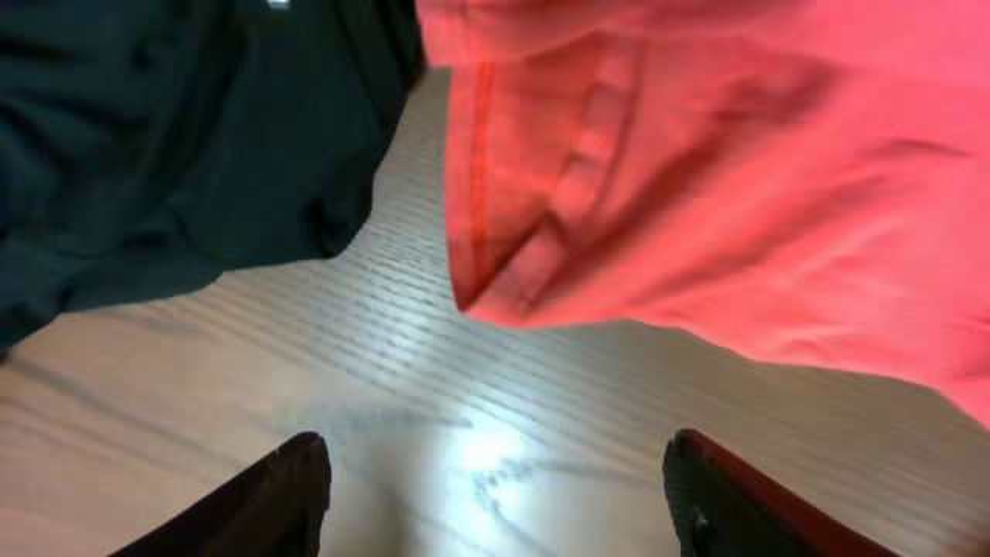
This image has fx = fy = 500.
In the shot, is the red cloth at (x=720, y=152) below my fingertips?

No.

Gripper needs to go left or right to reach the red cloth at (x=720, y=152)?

Going by the photo, right.

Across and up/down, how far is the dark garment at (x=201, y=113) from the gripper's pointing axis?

It's 11.7 cm left and 4.4 cm up in the gripper's frame.

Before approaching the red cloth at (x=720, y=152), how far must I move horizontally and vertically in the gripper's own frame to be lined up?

Aligning the claw with the red cloth at (x=720, y=152) in the gripper's own frame takes 9.1 cm right and 2.8 cm up.

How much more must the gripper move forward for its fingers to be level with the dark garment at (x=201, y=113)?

13.4 cm or so.

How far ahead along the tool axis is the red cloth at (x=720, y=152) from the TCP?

Roughly 13.7 cm ahead of the tips.

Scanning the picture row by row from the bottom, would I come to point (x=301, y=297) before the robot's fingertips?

No.

